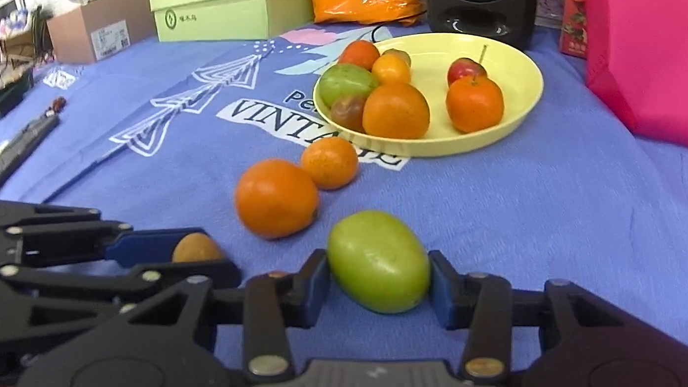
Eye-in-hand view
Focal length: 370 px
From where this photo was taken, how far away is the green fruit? Approx. 0.118 metres.
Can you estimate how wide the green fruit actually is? Approx. 0.032 metres.
